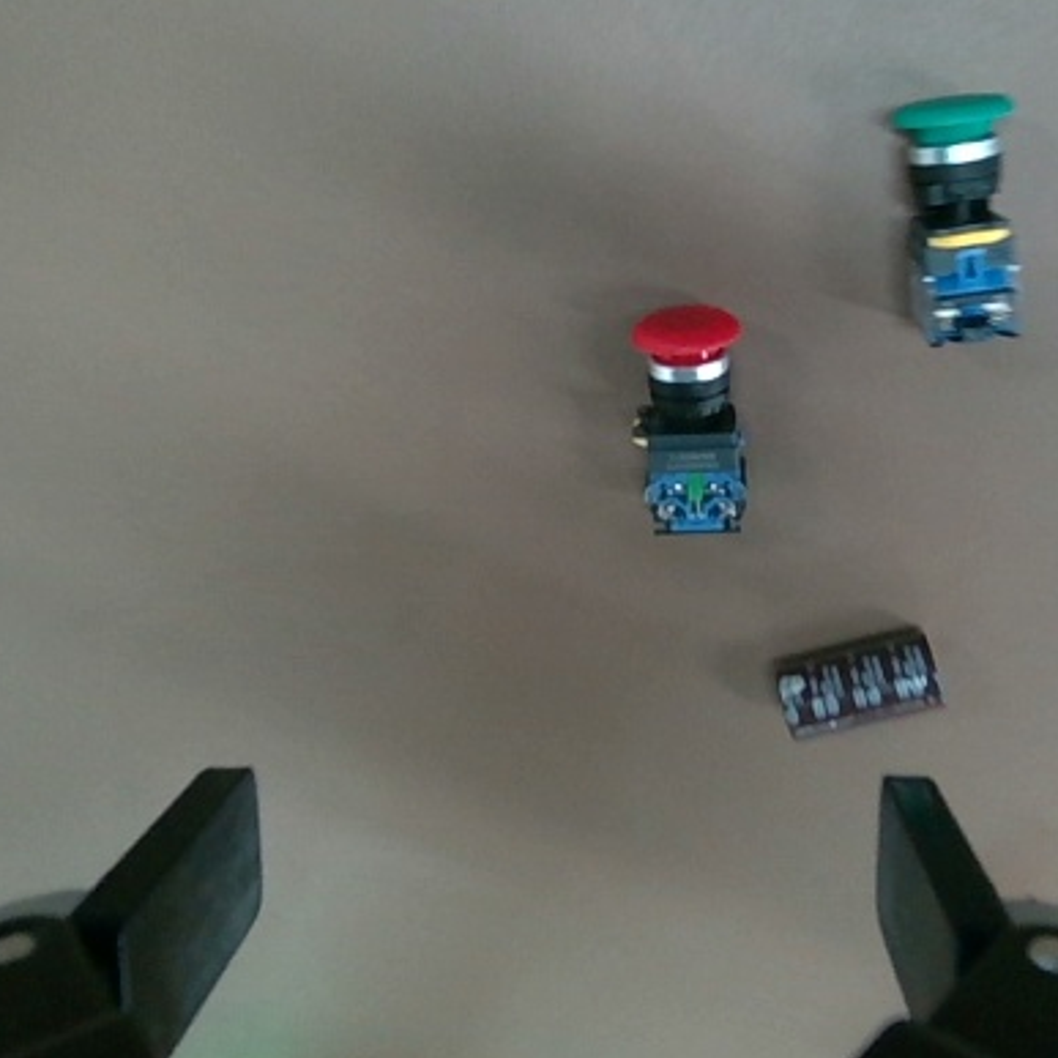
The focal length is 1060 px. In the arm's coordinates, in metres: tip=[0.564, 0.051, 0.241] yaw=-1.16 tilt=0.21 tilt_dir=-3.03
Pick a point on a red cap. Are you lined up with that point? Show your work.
Red cap: pixel (682, 337)
Where the gripper would land: (651, 390)
Offset right in the picture: about 0.011 m
Offset up in the picture: about 0.019 m
Picture right, in the arm's axes = (cos(yaw), sin(yaw)) = (cos(-1.16), sin(-1.16)) = (0.399, -0.917)
Picture up, in the arm's axes = (-sin(yaw), cos(yaw)) = (0.917, 0.399)
Move = offset right * picture right + offset up * picture up = 0.011 * (0.399, -0.917) + 0.019 * (0.917, 0.399) = (0.022, -0.003) m
Target = tip + move = (0.564, 0.051) + (0.022, -0.003) = (0.586, 0.048) m
Length of the move = sqrt(0.022^2 + (-0.003)^2) = 0.022 m
Lined up (within 0.02 m)? 0.022 >= 0.02, so no
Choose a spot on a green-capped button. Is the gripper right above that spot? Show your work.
Green-capped button: pixel (936, 124)
Where the gripper would land: (651, 390)
Offset right in the picture: about 0.091 m
Offset up in the picture: about 0.090 m
Picture right, in the arm's axes = (cos(yaw), sin(yaw)) = (cos(-1.16), sin(-1.16)) = (0.399, -0.917)
Picture up, in the arm's axes = (-sin(yaw), cos(yaw)) = (0.917, 0.399)
Move = offset right * picture right + offset up * picture up = 0.091 * (0.399, -0.917) + 0.090 * (0.917, 0.399) = (0.119, -0.048) m
Target = tip + move = (0.564, 0.051) + (0.119, -0.048) = (0.683, 0.003) m
Length of the move = sqrt(0.119^2 + (-0.048)^2) = 0.128 m
Lined up (within 0.02 m)? 0.128 >= 0.02, so no
